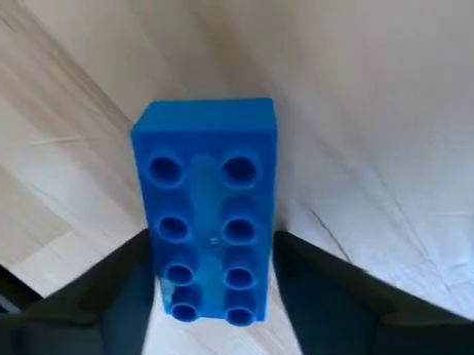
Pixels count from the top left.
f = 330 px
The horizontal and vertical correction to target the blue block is 0.3 inches to the left and 1.6 inches up.
